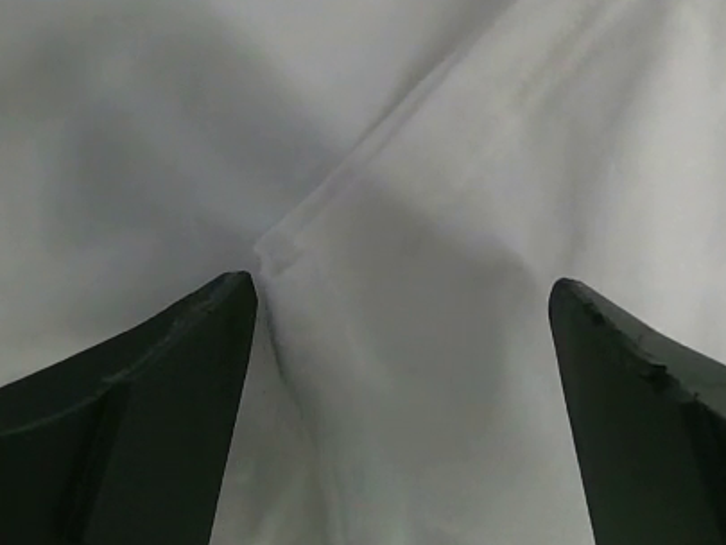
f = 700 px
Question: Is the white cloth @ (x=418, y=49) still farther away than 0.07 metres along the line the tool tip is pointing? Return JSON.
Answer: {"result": false}

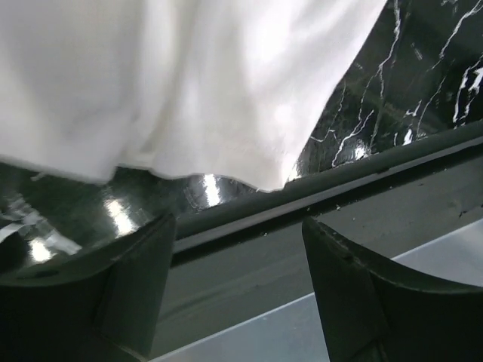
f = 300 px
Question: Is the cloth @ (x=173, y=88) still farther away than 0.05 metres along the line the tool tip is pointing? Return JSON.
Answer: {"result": false}

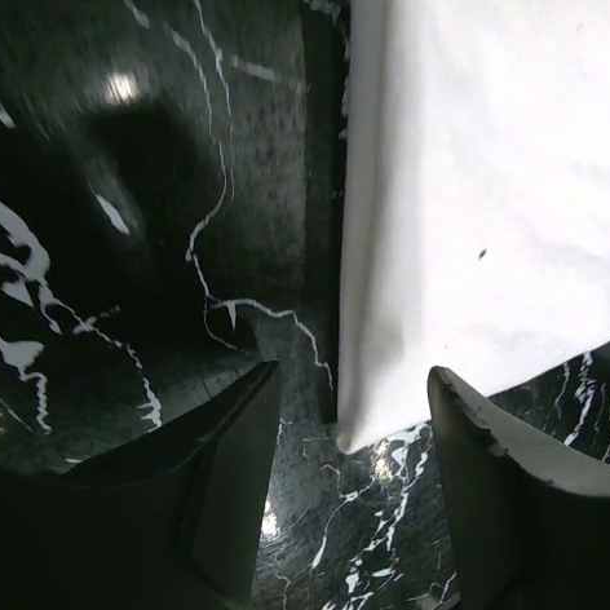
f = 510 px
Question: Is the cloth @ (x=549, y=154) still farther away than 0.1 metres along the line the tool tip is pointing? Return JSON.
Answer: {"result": false}

